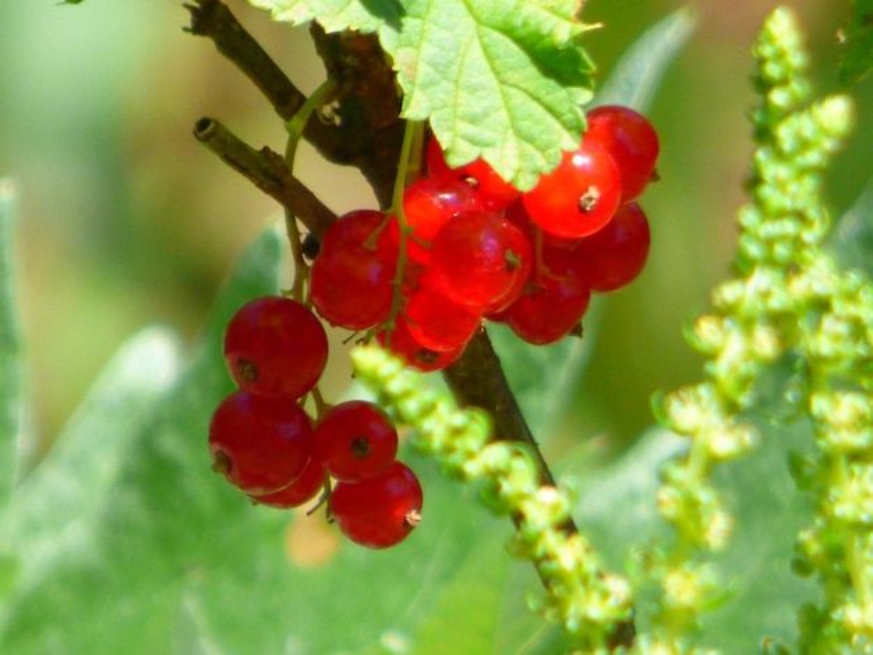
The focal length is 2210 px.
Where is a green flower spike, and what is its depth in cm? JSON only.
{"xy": [505, 496], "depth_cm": 15.6}
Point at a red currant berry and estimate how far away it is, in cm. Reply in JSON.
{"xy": [354, 272], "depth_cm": 18.8}
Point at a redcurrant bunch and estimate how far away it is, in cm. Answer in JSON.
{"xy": [423, 311], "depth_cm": 19.1}
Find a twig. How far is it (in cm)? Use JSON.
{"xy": [265, 174], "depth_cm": 18.6}
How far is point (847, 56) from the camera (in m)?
0.21
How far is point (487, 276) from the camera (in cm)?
18.6
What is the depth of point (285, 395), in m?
0.20
